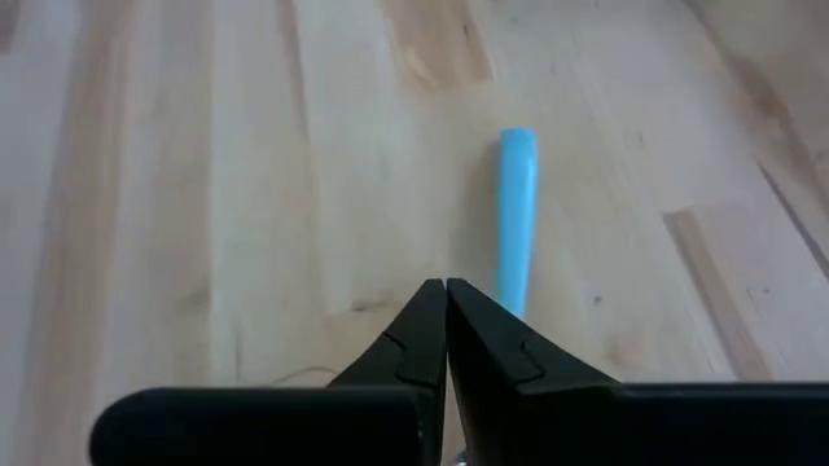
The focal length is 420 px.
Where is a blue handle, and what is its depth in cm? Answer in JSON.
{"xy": [520, 146], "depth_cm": 17.2}
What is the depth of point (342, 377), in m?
0.062
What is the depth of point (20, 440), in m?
0.152
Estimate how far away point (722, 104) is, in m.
0.173
